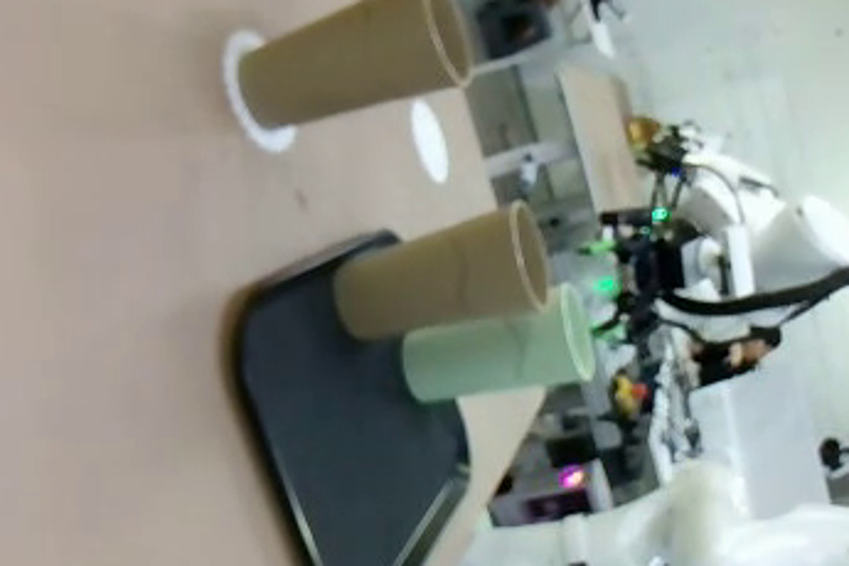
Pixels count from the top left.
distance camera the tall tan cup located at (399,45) Roughly 59.0 centimeters.
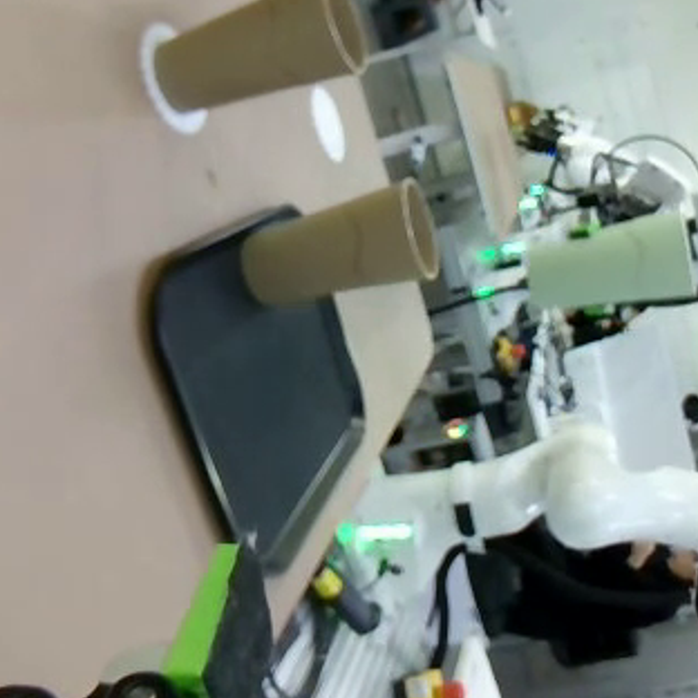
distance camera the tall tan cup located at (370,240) Roughly 66.3 centimeters.
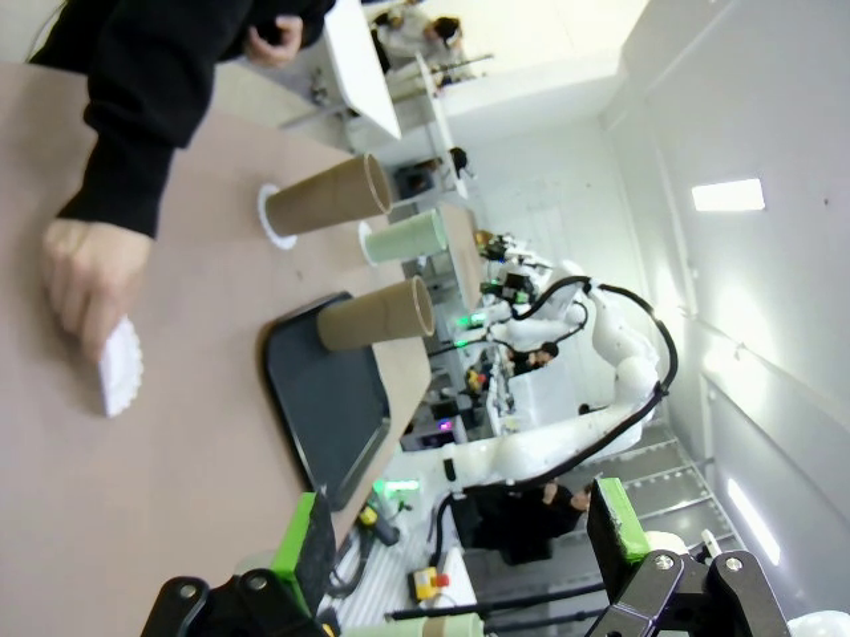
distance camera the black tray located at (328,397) Roughly 68.7 centimeters.
